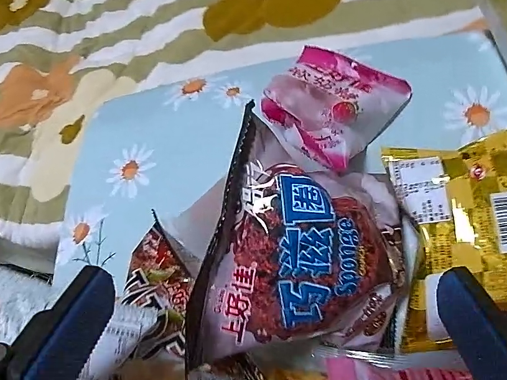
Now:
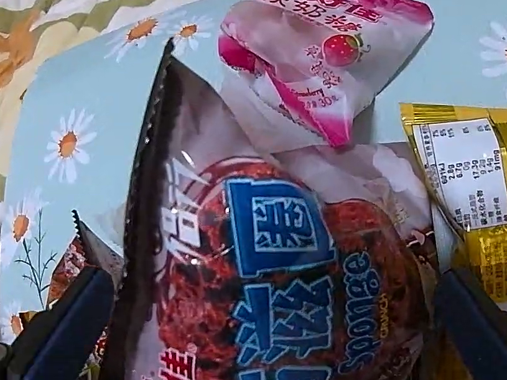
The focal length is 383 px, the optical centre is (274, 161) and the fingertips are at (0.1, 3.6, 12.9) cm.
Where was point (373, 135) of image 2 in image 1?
[363, 168]
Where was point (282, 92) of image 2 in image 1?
[304, 138]
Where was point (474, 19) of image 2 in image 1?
[442, 90]
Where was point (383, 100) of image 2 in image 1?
[372, 147]
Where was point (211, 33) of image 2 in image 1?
[250, 95]
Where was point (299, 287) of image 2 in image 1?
[314, 232]
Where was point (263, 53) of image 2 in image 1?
[293, 111]
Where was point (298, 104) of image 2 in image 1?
[315, 145]
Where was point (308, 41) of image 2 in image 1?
[322, 105]
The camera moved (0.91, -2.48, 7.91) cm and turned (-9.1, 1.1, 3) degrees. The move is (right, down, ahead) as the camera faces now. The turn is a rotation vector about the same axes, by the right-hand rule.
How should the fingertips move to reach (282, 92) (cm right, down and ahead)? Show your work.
Same point in image 1: (304, 138)
Lens distortion: small
Without the rotation = (304, 138) rotated by (9.1, -1.1, -3) degrees = (294, 75)
Parallax in y = 75 - 92 = -17 px
Pixels from centre = 75 - 161 = -86 px
Depth = (focal length * move down - pixels from centre * move ahead) / parallax = (383 * (-2.48) - (-86) * 7.91) / (-17) = (-949.84 - (-680.26)) / (-17) = -269.58 / (-17) = 15.9 cm
Right of the camera = (x - centre x) * depth / focal length = (282 - 274) * 15.9 / 383 = 0.3 cm
Down from the camera = (y - centre y) * depth / focal length = (92 - 161) * 15.9 / 383 = -2.9 cm
From the fingertips = (right, down, depth) - fingertips = (0.3, -2.9, 15.9) - (0.1, 3.6, 12.9) = (0.2, -6.5, 3.0) cm
Would closing now pinch that exact spot? no
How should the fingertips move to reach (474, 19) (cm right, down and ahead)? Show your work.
Same point in image 1: (442, 90)
Lens distortion: too large to triangulate
Depth by eye ~ 17.7 cm
Right of the camera ~ 10.9 cm
Down from the camera ~ -7.7 cm
From the fingertips = (right, down, depth) - fingertips = (10.9, -7.7, 17.7) - (0.1, 3.6, 12.9) = (10.8, -11.3, 4.8) cm
Would closing now pinch that exact spot? no
